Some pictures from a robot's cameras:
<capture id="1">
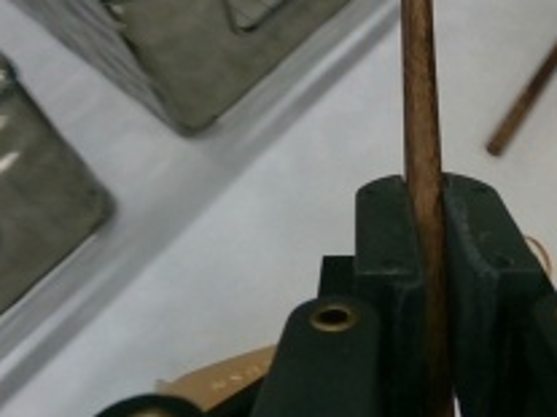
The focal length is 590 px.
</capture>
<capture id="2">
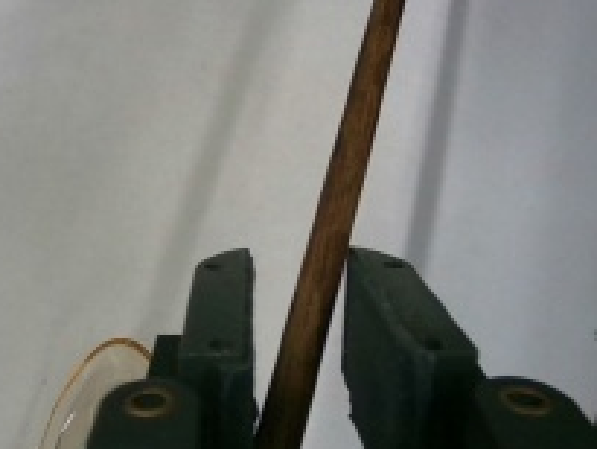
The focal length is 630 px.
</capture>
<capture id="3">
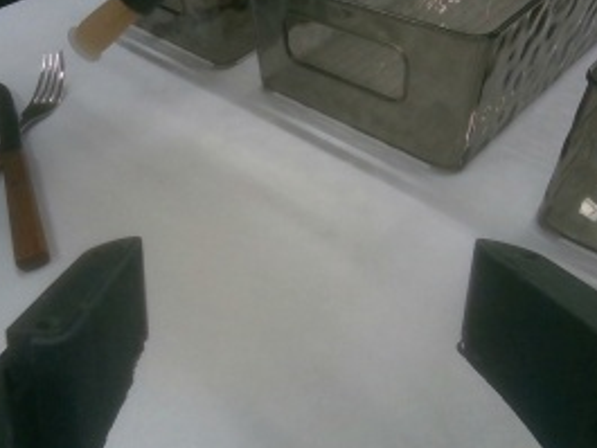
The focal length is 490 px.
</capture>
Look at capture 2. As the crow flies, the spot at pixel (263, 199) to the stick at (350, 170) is 9 cm.
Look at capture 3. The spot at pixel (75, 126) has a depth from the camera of 32 cm.
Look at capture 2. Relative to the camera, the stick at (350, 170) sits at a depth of 10 cm.
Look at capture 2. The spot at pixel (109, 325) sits 17 cm from the camera.
